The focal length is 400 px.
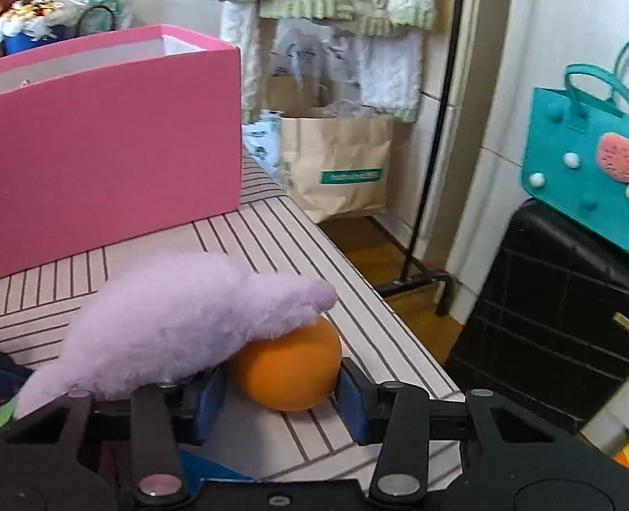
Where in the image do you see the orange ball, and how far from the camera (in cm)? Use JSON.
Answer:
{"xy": [292, 371], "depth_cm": 12.9}

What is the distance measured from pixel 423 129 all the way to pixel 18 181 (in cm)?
114.2

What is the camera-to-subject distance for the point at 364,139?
108.9 centimetres

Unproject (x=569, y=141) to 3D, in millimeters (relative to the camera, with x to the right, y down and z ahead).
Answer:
(416, -189, 543)

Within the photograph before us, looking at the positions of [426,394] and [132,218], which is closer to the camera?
[426,394]

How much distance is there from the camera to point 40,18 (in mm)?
825

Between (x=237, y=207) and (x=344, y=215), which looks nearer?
(x=237, y=207)

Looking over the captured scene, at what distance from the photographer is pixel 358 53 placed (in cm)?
118.3

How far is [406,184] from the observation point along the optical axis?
1.275m

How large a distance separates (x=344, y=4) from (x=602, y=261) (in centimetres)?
77.1

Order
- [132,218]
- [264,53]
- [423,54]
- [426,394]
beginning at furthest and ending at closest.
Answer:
[423,54] → [264,53] → [132,218] → [426,394]

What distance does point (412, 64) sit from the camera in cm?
103.8

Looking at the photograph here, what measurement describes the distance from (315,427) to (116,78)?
0.193 metres

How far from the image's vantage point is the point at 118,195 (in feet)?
0.712

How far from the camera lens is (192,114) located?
21.5 cm

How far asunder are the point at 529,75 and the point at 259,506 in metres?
0.920

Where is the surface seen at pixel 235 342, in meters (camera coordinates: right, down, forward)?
(-0.025, 0.027, 0.124)

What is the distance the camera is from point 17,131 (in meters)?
0.160
